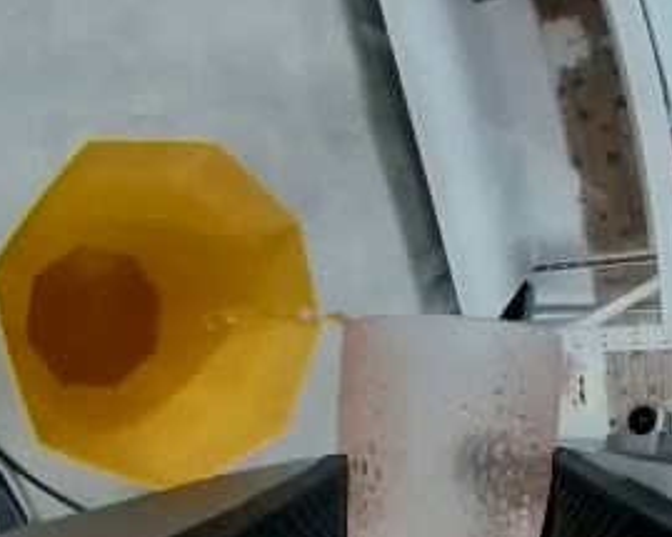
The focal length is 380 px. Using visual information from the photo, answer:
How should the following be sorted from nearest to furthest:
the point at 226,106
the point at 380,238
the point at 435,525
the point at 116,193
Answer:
the point at 435,525
the point at 116,193
the point at 226,106
the point at 380,238

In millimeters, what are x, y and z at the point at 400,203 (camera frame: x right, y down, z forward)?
(156, -162, 919)

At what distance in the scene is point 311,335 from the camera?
31.9cm

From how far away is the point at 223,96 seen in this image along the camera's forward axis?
608 millimetres

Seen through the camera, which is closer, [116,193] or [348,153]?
[116,193]

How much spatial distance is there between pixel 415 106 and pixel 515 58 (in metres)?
0.68

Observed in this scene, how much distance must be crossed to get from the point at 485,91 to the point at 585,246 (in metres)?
0.63

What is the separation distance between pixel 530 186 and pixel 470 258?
61.1cm

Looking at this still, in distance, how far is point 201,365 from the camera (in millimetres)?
392

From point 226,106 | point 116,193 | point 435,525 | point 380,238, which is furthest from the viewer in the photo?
point 380,238

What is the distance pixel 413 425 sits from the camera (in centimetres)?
8.4

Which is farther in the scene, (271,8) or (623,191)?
(623,191)

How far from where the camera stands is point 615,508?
5.3 centimetres

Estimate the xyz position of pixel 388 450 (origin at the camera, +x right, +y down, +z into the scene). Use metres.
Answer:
(0.011, 0.045, 0.088)

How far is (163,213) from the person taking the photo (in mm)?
358

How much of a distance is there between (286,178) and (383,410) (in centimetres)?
63.7

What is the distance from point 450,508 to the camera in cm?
8.1

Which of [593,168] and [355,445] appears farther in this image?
[593,168]

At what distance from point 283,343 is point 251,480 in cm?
25.9

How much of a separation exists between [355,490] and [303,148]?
2.273 ft

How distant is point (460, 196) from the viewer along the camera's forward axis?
75.6 centimetres

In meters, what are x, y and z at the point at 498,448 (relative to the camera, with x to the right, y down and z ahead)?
(0.037, 0.044, 0.080)

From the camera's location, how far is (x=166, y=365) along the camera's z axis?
43.3 cm
